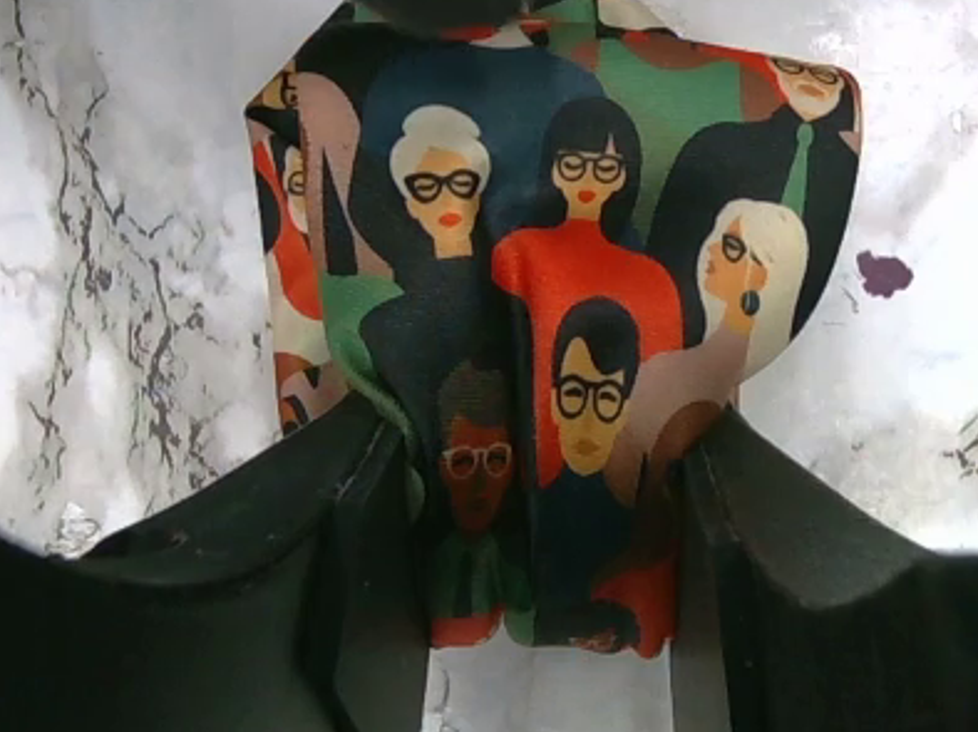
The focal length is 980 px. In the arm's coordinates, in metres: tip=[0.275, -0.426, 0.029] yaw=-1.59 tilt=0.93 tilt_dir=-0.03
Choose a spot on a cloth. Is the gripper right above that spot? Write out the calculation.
Cloth: pixel (549, 227)
Where the gripper would land: (558, 369)
Error right in the picture ≈ 0.001 m
Error up in the picture ≈ 0.019 m
Picture right, in the arm's axes = (cos(yaw), sin(yaw)) = (cos(-1.59), sin(-1.59)) = (-0.019, -1.000)
Picture up, in the arm's axes = (-sin(yaw), cos(yaw)) = (1.000, -0.019)
Move = error right × picture right + error up × picture up = 0.001 × (-0.019, -1.000) + 0.019 × (1.000, -0.019) = (0.019, -0.001) m
Goal = tip + move = (0.275, -0.426) + (0.019, -0.001) = (0.294, -0.427) m
Length of the move = √(0.019² + (-0.001)²) = 0.019 m
Lined up (within 0.02 m)? 0.019 < 0.02, so yes
